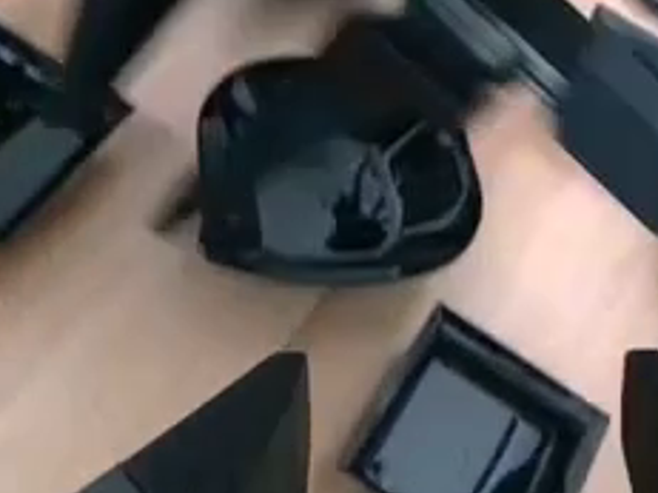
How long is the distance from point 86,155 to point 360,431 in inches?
4.51

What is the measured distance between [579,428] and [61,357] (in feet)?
0.490

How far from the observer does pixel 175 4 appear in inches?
8.46

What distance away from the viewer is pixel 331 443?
0.851 ft

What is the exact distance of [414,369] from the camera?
0.886ft

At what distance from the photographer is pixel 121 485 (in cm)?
7.4

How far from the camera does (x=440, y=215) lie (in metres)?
0.280

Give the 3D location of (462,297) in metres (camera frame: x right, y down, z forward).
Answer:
(0.044, 0.017, 0.297)

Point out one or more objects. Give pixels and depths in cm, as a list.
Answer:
- square plate (465, 451): 26.3 cm

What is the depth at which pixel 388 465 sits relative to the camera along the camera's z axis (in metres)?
0.254

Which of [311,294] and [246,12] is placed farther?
[246,12]

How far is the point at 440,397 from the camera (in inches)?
10.62

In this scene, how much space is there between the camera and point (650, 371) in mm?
96

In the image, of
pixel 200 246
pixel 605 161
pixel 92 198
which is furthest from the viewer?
pixel 92 198

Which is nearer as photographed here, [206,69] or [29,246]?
[29,246]

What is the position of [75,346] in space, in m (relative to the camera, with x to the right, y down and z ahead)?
(-0.068, 0.027, 0.254)

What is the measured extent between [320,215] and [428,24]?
0.095 metres

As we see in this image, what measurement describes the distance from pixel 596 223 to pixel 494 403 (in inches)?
3.63
